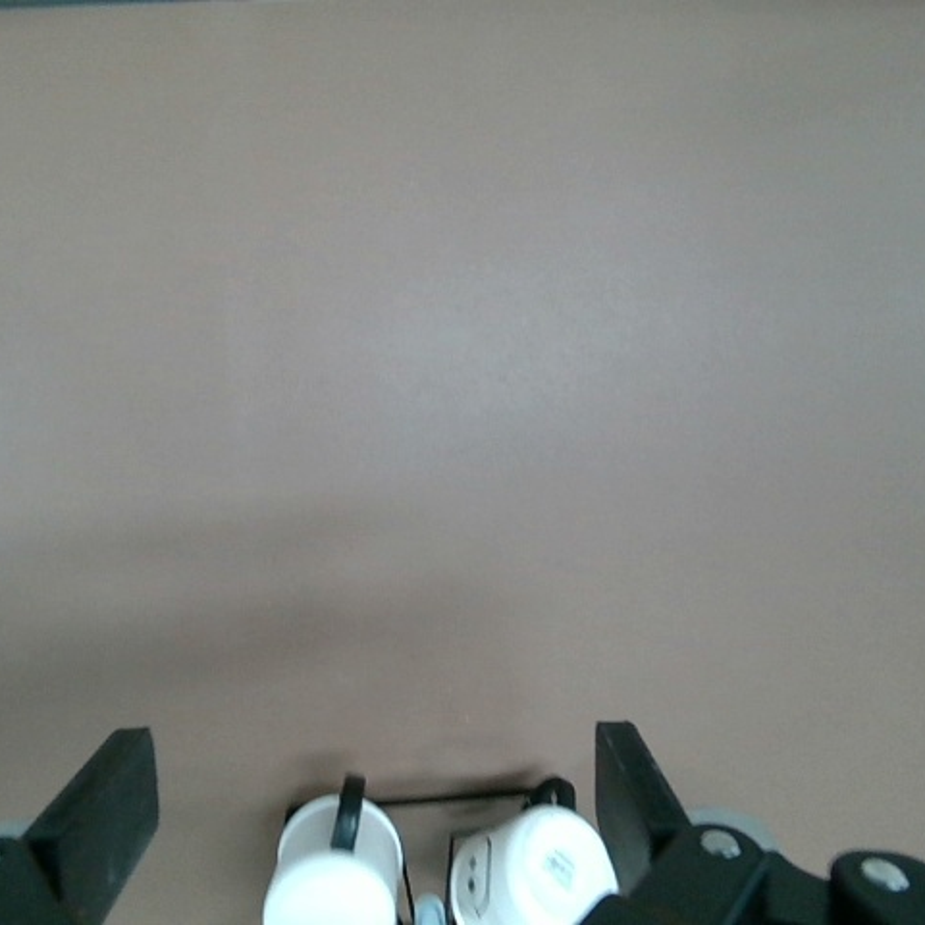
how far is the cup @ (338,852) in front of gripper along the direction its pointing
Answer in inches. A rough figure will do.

12 inches

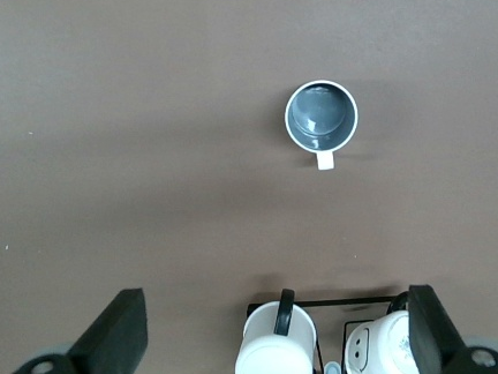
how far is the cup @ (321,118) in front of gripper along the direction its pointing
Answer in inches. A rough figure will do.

17 inches

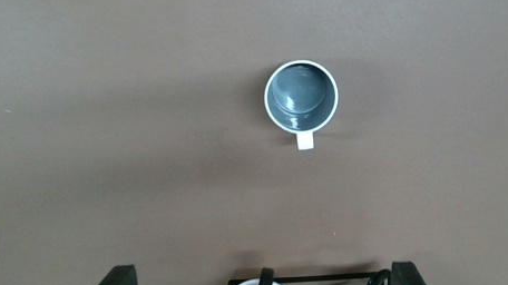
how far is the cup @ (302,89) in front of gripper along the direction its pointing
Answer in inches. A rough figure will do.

16 inches

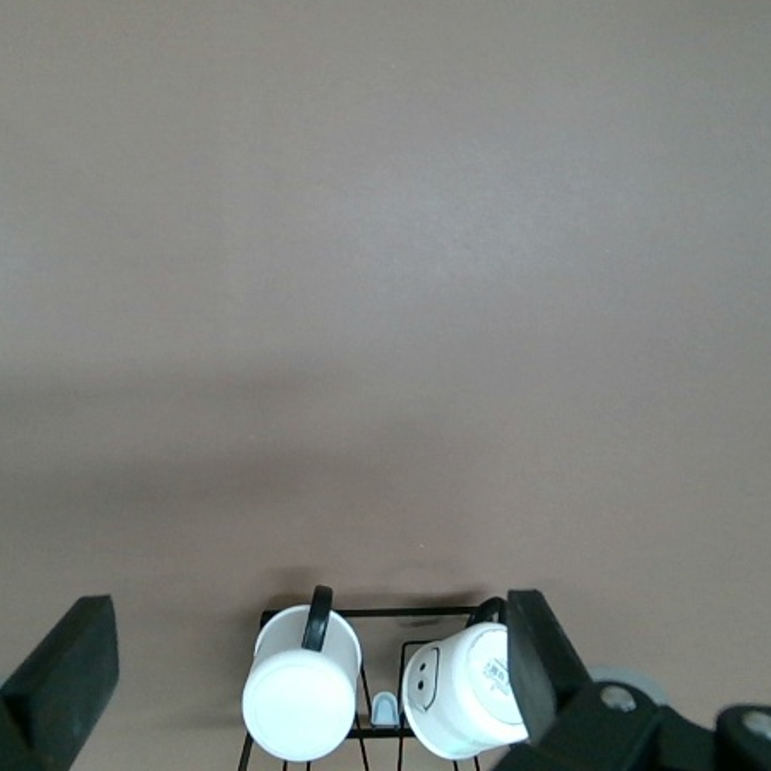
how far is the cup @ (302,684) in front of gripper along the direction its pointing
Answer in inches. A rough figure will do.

12 inches

